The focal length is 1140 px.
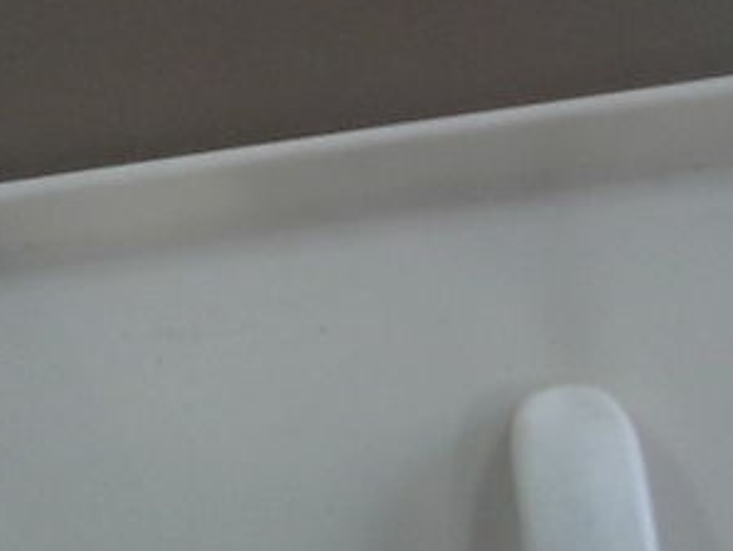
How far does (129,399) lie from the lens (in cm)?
16.9

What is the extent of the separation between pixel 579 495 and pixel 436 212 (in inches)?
1.78

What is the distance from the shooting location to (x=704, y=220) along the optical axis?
16.8cm

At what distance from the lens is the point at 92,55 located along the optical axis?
0.180 m

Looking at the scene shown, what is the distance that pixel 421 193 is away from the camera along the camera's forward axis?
0.555ft

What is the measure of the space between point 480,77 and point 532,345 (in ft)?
0.139

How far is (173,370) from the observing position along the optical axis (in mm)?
169

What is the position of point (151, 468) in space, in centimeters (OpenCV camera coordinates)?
(-3.0, 2.7, 16.7)

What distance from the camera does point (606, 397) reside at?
163 millimetres

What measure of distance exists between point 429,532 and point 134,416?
45mm

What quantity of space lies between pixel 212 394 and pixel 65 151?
0.045 metres

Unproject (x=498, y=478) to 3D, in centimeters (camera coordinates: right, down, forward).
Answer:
(1.9, 2.9, 16.4)

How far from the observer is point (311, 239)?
0.171 m

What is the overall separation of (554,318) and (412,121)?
0.037m

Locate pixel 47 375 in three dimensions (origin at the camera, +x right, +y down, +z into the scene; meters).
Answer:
(-0.046, 0.014, 0.170)

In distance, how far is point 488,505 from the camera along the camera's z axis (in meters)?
0.163

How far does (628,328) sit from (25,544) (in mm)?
91

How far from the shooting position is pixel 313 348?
16.8cm
